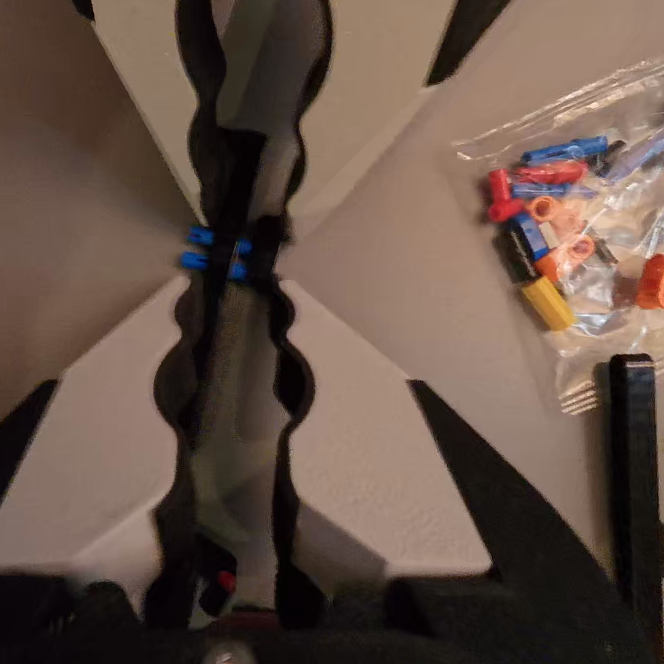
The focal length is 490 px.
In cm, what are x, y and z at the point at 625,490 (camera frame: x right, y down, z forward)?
(8.0, 4.5, 16.3)

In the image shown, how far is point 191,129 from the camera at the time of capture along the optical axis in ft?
0.360

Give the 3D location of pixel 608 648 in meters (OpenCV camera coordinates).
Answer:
(0.029, 0.035, 0.063)

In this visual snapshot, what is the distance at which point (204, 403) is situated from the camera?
150 millimetres

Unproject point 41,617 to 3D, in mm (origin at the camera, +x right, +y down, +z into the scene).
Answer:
(-34, 33, 52)

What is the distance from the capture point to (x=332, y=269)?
158 mm

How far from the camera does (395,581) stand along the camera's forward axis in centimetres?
6.5

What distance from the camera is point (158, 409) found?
0.085 m

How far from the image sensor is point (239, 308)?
6.02 inches

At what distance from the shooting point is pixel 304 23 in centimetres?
15.8

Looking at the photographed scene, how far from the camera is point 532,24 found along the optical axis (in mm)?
170

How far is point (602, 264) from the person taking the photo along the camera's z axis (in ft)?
0.552
